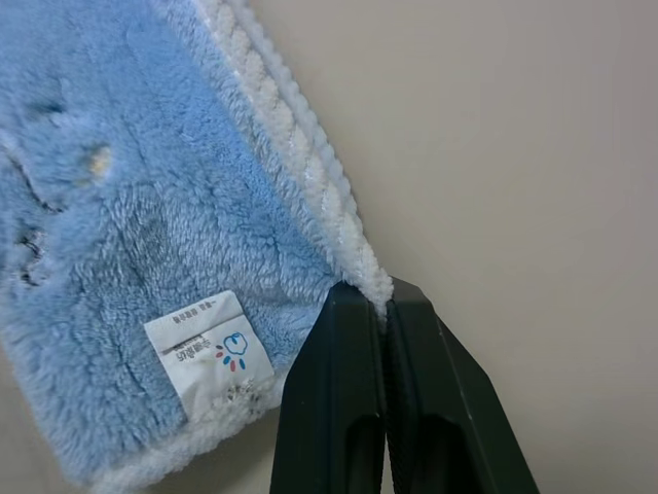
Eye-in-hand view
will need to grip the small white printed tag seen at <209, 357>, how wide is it 0.021 metres
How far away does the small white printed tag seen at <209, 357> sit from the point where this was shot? 0.093 metres
